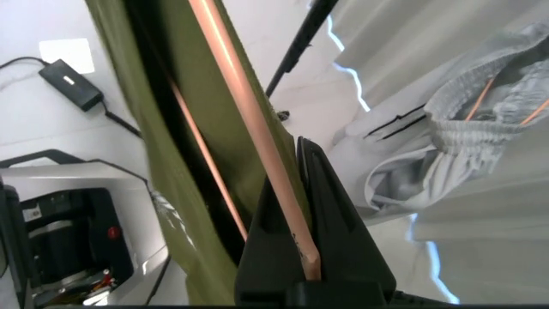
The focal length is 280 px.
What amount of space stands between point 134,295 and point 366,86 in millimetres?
1389

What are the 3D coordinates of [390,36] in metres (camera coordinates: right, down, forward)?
(0.545, -0.544, 1.297)

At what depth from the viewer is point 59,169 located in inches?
30.52

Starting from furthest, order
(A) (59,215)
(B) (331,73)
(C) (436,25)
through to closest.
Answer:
(B) (331,73), (C) (436,25), (A) (59,215)

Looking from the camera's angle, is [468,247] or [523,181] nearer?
[523,181]

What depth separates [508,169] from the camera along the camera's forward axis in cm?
95.3

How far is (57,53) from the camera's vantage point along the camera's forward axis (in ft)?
3.578

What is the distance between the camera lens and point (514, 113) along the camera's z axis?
1.166ft

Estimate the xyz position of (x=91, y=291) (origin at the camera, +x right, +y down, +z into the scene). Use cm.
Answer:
(-52.1, 39.5, 77.7)

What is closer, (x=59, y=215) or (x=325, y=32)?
(x=59, y=215)

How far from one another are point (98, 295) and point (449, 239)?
1.335 metres

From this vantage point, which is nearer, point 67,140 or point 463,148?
point 463,148

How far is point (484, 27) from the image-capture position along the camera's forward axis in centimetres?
94.8

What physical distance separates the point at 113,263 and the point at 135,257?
56 millimetres

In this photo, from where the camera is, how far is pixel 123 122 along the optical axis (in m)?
1.099

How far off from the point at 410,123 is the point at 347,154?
18.5 centimetres

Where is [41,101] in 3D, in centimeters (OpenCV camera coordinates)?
(-86.5, -18.9, 101.7)

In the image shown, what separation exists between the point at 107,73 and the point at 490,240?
1677 mm

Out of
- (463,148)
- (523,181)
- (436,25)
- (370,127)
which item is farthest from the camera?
(436,25)

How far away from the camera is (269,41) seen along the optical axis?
58.04 inches

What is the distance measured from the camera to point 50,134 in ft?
3.257

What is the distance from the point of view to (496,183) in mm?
994

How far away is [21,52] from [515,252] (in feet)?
6.557
